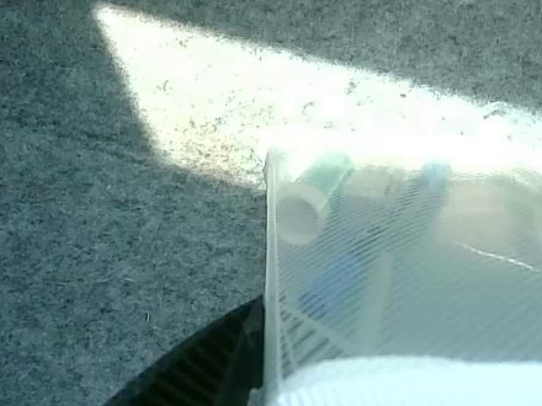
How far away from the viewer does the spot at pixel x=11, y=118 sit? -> 28.6 cm
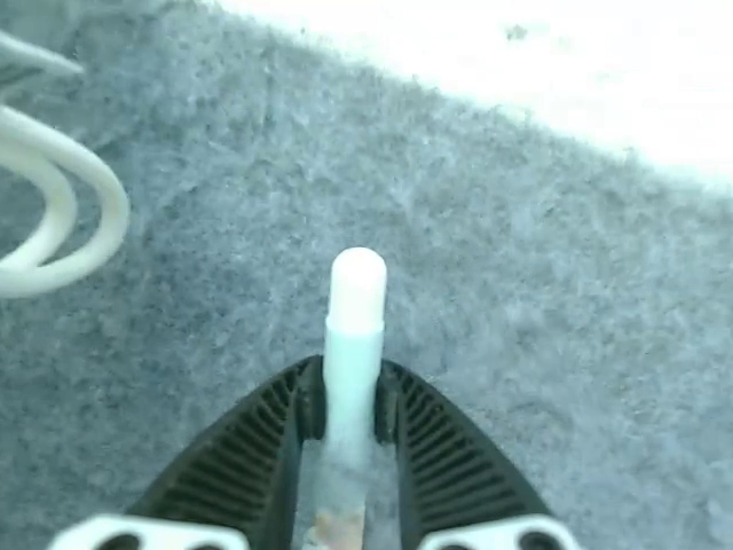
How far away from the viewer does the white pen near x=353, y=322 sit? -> 11.5 cm
